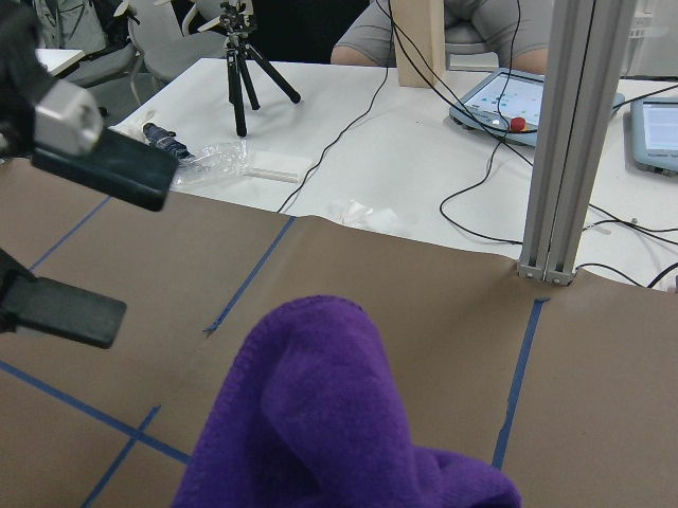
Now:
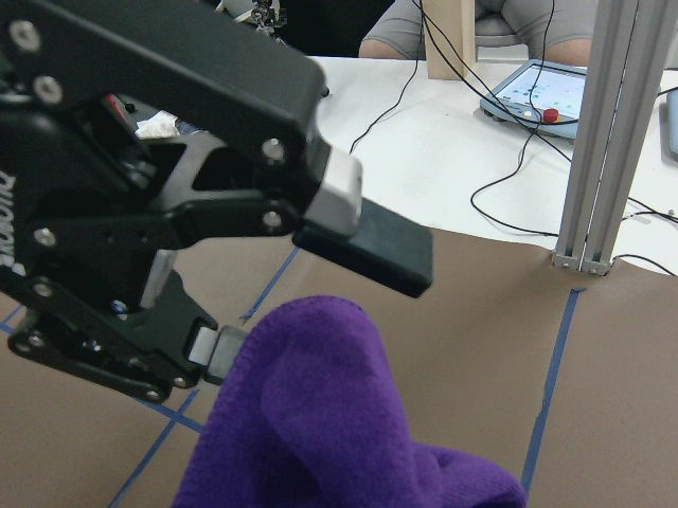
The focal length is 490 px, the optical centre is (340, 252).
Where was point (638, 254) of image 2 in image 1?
[601, 263]
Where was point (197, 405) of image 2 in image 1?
[159, 422]
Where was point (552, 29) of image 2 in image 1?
[519, 38]
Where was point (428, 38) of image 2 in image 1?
[397, 45]
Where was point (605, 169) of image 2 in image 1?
[565, 177]
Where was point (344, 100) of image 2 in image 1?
[316, 106]
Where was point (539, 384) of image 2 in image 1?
[503, 396]
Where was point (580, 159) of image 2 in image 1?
[540, 166]
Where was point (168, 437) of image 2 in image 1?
[128, 456]
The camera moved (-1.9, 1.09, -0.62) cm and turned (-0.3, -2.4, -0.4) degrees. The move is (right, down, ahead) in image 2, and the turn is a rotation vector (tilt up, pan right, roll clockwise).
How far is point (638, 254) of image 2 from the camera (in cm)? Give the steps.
Match in image 1: (601, 263)
Lens distortion: small
Without the rotation = (601, 263) rotated by (0.3, 2.4, 0.4) degrees = (628, 263)
Disparity in x = 628 - 638 = -10 px
Pixels from centre = 628 - 340 = 288 px
Depth = (focal length * move right - pixels from centre * move ahead) / disparity = (490 * (-1.9) - 288 * (-0.62)) / (-10) = (-931 - (-178.56)) / (-10) = -752.44 / (-10) = 75.2 cm
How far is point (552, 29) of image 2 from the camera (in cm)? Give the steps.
Match in image 1: (519, 38)
Lens distortion: small
Without the rotation = (519, 38) rotated by (0.3, 2.4, 0.4) degrees = (545, 33)
Disparity in x = 545 - 552 = -7 px, too small to triangulate
Depth ≈ 122.0 cm
